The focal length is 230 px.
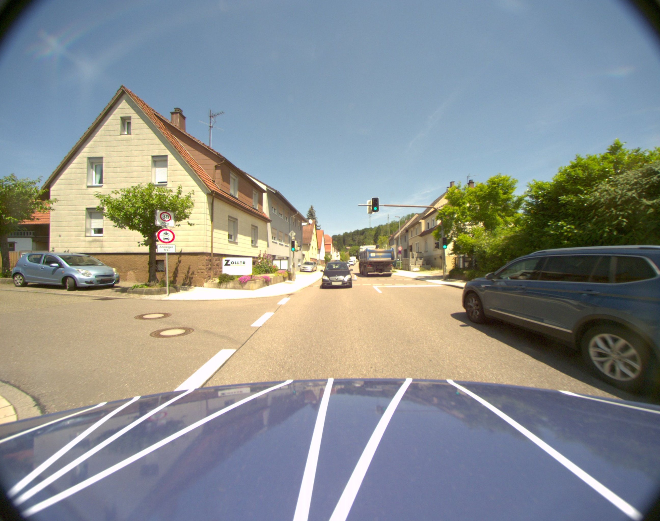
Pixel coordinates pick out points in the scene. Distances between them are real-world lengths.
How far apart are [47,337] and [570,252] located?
44.5 ft

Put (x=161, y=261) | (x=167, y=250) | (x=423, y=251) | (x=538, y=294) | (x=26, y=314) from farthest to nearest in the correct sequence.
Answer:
1. (x=423, y=251)
2. (x=161, y=261)
3. (x=167, y=250)
4. (x=26, y=314)
5. (x=538, y=294)

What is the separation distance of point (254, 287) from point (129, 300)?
4793 millimetres

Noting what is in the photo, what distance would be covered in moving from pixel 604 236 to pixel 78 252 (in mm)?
21772

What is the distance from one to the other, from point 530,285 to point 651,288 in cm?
123

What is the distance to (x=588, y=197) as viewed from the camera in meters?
7.22

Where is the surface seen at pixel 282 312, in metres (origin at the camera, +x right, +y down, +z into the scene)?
(-1.63, 1.65, 7.75)

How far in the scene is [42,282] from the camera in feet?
29.9

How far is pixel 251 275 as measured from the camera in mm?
12227

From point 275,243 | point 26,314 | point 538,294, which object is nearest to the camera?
point 538,294

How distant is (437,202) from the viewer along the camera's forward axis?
34765mm

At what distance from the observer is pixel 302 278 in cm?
2290

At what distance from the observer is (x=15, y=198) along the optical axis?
384 inches

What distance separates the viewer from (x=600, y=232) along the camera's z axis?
6.42m

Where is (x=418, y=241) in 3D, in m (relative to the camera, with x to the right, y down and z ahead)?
(13.98, -3.53, 37.20)

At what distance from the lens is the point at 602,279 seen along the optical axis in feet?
9.93

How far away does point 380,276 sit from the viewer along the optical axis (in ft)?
77.6

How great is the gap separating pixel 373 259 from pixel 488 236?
940 centimetres

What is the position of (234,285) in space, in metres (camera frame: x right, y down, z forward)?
(-4.91, 1.14, 11.72)

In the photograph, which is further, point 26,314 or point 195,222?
point 195,222

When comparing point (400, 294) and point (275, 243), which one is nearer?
point (400, 294)

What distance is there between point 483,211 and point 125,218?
19.0m
